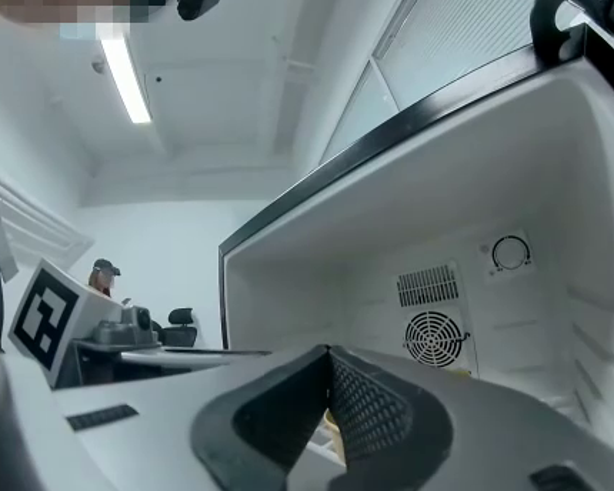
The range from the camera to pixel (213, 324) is 2.24 metres.
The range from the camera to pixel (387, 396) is 0.07 metres.
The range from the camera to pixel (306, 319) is 0.35 metres.
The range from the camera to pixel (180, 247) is 2.43 metres.
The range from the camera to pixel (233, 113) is 2.44 metres.
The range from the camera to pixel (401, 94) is 0.83 metres.
